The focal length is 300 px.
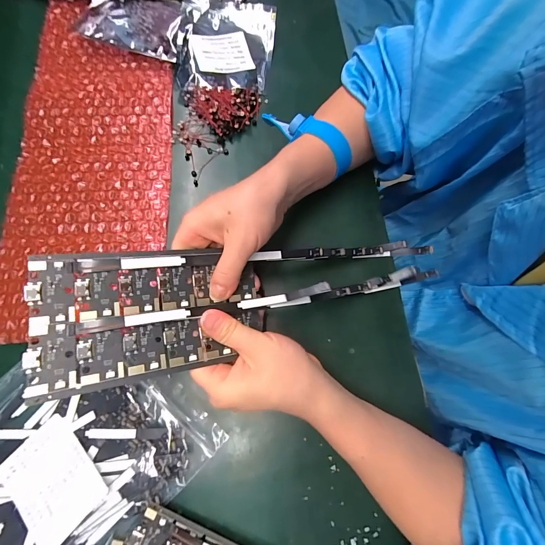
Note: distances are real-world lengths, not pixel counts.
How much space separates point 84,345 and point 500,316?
25.4 centimetres

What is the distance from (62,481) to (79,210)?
209 mm

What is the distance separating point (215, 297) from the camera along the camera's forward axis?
0.681 ft

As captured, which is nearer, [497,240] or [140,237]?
[497,240]

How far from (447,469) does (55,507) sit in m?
0.26

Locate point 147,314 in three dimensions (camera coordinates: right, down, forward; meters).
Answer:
(-0.077, 0.026, 0.189)

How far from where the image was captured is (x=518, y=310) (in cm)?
18.0

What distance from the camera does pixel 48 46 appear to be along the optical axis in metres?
0.32

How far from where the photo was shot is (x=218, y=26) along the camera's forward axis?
31.8 centimetres

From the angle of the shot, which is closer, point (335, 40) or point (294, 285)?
point (294, 285)

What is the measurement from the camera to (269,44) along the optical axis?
0.32m

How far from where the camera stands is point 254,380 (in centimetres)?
18.2

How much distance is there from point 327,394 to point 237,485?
0.10 m

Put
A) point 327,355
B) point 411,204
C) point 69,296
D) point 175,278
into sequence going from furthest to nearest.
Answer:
point 411,204, point 327,355, point 175,278, point 69,296

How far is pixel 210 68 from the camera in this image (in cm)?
30.5

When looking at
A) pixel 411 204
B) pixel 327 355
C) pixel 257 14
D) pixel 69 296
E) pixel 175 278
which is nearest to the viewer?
pixel 69 296

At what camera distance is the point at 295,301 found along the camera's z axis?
0.23 meters

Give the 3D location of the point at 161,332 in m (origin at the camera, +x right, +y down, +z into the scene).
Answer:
(-0.069, 0.037, 0.190)

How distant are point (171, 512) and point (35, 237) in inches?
9.68

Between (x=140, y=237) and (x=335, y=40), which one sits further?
(x=335, y=40)

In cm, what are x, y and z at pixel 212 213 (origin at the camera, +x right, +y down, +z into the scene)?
(-3.9, -3.9, 19.8)

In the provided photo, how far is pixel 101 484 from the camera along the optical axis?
214 millimetres

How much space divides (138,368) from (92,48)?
348 millimetres
